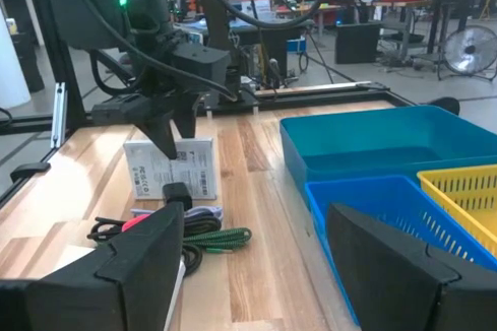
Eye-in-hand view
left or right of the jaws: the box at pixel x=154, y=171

Left.

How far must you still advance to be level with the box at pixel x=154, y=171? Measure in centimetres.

About 31 cm.

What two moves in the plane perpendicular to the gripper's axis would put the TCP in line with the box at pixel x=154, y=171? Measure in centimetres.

11 cm to the left, then 12 cm down.

